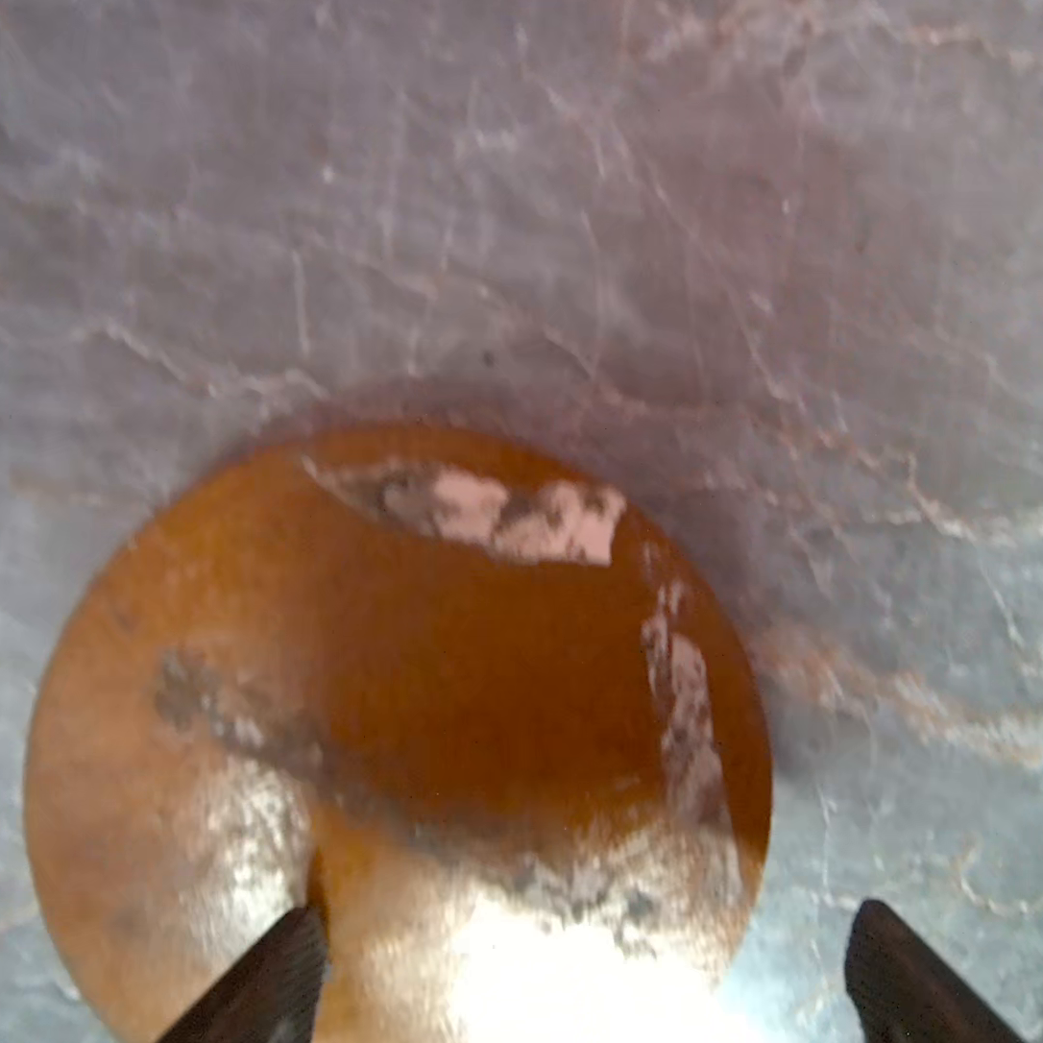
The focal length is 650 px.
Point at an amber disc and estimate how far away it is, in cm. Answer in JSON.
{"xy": [403, 666], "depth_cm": 9.6}
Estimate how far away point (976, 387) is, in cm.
10.9
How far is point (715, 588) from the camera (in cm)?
10.9
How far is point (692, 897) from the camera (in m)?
0.103
